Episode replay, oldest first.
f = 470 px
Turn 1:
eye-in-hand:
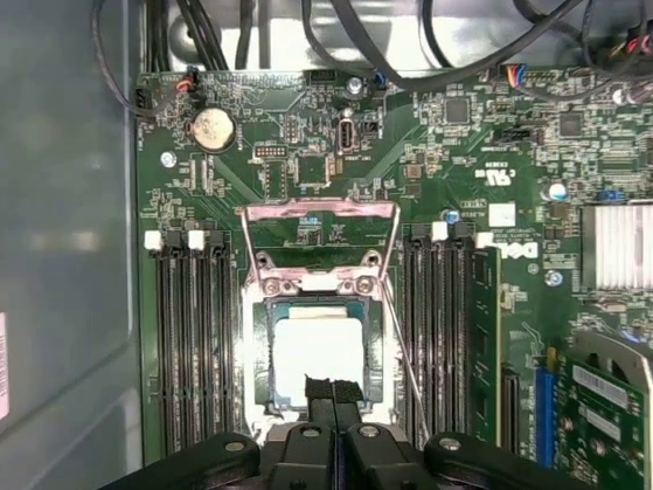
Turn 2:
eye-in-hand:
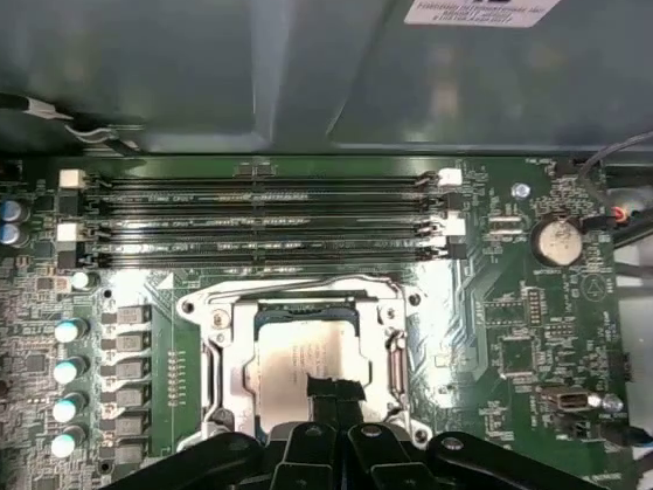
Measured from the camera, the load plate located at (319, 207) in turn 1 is twenty-three centimetres away.
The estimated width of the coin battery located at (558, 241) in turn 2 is two centimetres.
